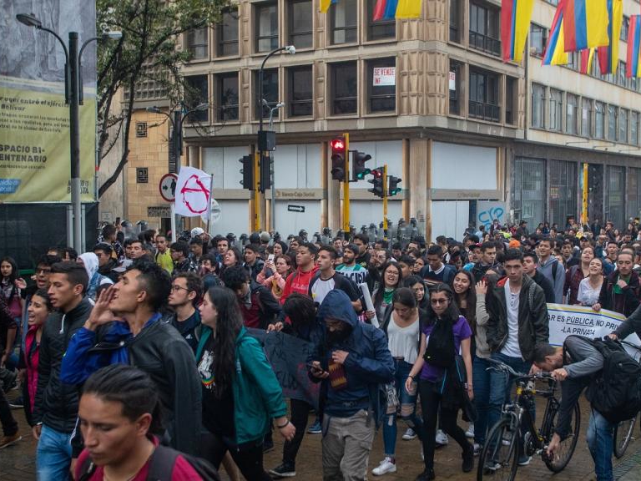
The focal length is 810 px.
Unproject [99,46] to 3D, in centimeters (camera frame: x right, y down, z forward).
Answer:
(-633, -557, 2342)

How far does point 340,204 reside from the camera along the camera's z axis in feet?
114

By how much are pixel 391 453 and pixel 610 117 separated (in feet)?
150

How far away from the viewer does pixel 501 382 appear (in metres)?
7.29

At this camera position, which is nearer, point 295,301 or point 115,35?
point 295,301

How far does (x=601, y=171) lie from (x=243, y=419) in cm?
4779

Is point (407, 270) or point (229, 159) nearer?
point (407, 270)

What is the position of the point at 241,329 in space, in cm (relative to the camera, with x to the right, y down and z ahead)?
(-49, 55, 502)

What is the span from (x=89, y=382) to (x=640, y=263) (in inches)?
400

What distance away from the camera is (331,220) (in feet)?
116

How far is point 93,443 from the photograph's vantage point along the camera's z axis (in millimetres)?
2757

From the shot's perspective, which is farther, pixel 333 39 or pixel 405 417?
pixel 333 39

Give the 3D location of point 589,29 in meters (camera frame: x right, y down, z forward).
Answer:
(7.02, -5.49, 20.85)

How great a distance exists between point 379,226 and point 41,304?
24867 mm

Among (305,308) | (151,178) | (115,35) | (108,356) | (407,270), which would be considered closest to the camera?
(108,356)

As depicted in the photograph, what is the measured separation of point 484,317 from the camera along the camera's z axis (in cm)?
773

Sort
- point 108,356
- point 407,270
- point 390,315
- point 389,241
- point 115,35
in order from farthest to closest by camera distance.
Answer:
point 389,241, point 115,35, point 407,270, point 390,315, point 108,356

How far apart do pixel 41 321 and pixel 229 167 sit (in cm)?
3225

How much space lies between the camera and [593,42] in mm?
20891

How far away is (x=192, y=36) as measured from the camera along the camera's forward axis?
37553 millimetres

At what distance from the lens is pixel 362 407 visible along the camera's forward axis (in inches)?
223

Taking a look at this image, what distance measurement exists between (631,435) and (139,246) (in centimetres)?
640

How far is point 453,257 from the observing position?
13148mm
